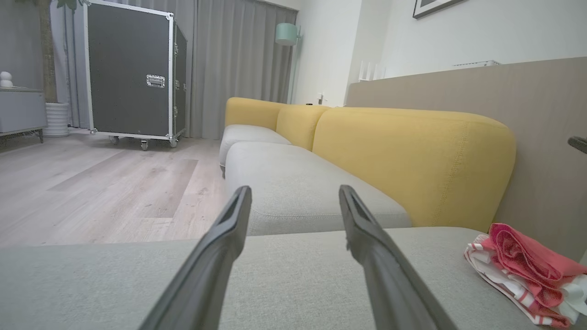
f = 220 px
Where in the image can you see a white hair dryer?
I can't spot any white hair dryer.
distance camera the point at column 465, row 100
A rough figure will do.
~938 mm
